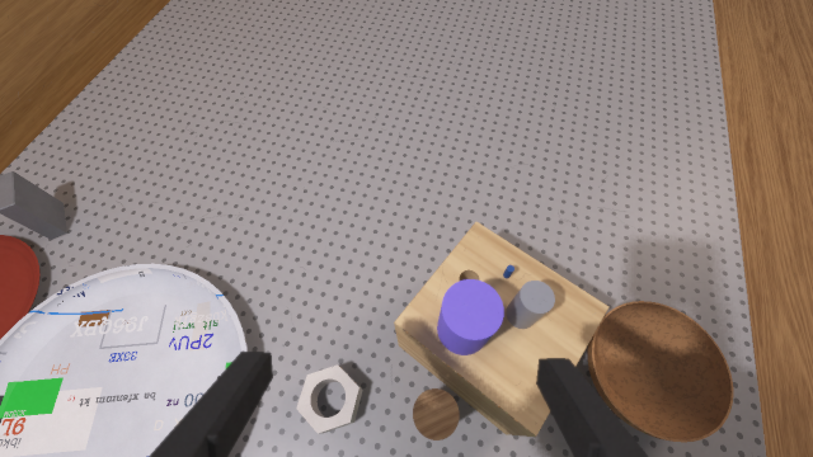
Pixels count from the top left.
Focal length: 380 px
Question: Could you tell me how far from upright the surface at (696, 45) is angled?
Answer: 90°.

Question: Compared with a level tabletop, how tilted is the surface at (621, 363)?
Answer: 0°.

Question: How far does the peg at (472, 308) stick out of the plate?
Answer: 4.4 centimetres.

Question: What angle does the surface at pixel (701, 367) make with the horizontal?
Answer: 61°.

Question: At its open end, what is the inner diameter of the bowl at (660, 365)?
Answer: 8.5 centimetres.

